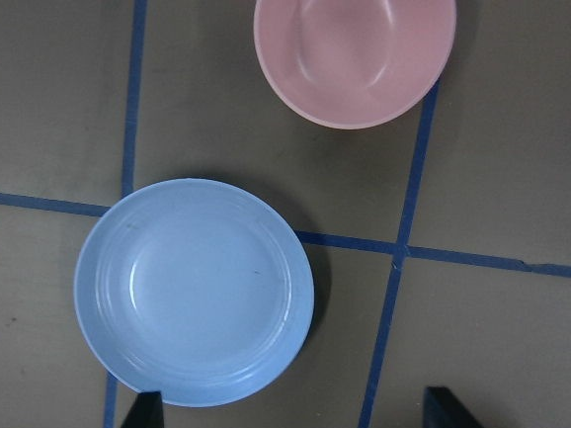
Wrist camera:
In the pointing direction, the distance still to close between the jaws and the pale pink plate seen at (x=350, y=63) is 21 cm.
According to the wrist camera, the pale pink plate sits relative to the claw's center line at 18 cm up.
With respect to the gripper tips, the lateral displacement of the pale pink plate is 6 cm right.
